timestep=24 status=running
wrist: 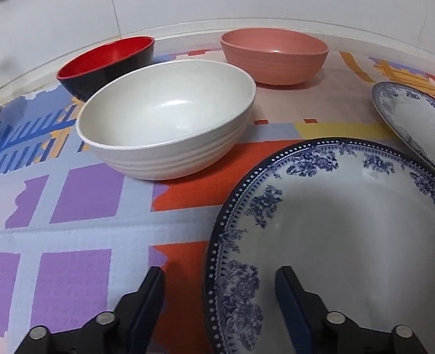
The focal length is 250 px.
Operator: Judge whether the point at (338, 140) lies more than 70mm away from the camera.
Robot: Yes
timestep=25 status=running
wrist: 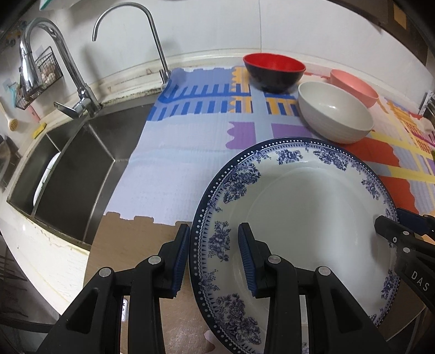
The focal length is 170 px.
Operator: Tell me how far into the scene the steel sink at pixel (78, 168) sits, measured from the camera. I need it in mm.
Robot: That's 350mm.
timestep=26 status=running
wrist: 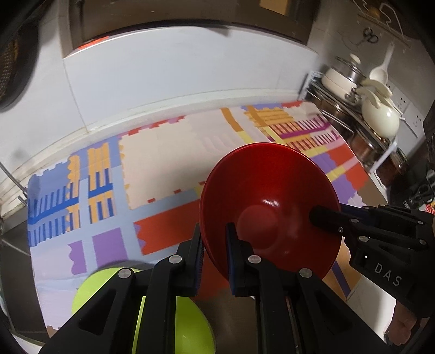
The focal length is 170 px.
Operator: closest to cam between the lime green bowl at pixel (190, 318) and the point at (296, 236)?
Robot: The point at (296, 236) is nearer.
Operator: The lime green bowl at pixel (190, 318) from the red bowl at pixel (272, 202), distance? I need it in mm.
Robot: Around 172mm, point to point.
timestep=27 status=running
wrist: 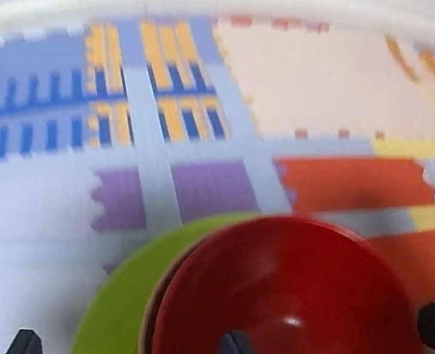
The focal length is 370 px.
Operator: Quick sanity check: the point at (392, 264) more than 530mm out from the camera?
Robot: No
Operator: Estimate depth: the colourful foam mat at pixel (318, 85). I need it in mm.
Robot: That's 389mm.
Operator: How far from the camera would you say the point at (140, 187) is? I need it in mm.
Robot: The camera is 267mm from the point at (140, 187).
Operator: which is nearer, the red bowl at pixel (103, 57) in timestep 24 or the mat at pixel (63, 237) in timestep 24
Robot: The mat is closer.
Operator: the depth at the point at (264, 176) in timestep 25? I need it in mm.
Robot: 152mm from the camera.
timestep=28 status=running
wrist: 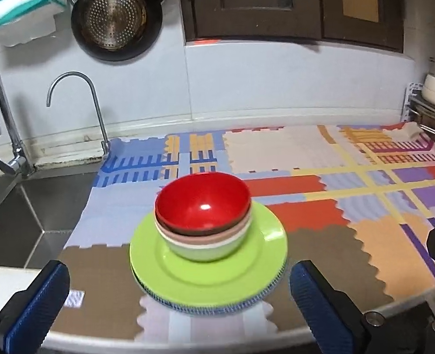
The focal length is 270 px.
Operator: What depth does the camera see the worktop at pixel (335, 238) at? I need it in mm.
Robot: Depth: 368mm.
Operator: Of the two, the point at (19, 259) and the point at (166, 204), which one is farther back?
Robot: The farther one is the point at (19, 259).
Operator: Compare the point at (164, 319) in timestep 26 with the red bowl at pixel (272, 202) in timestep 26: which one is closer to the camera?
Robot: The closer one is the point at (164, 319) in timestep 26.
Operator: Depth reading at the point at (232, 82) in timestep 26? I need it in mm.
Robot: It's 382mm away.
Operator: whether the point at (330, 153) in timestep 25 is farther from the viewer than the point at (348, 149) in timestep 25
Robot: No
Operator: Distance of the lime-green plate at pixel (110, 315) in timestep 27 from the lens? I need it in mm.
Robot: 182mm, roughly.
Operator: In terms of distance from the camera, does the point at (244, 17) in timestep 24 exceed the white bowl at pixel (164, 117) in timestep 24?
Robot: Yes
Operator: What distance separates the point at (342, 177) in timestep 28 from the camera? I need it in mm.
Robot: Around 505mm.
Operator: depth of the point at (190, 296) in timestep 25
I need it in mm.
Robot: 116mm, roughly.
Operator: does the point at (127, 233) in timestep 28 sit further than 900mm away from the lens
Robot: No
